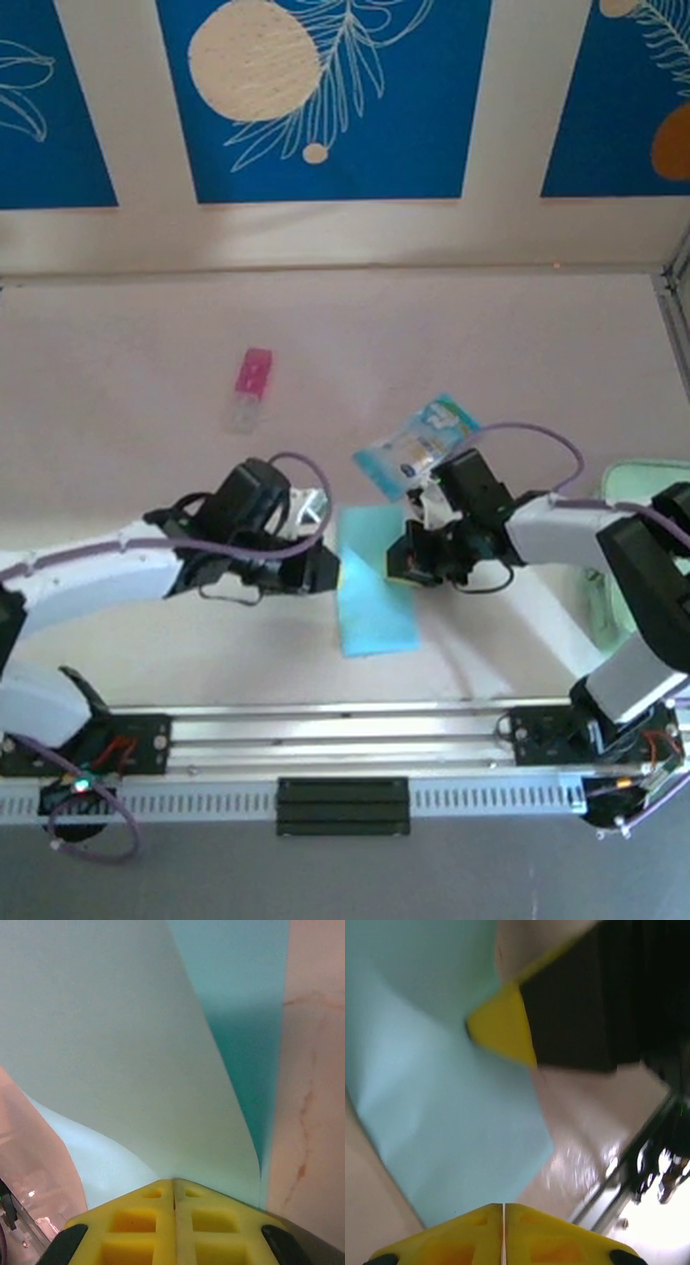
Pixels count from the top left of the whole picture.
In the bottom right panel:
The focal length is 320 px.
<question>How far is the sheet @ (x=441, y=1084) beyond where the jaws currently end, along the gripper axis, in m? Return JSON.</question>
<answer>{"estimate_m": 0.071}</answer>
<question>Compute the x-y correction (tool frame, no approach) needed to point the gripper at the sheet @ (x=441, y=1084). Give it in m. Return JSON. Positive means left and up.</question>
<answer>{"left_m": 0.030, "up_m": 0.013}</answer>
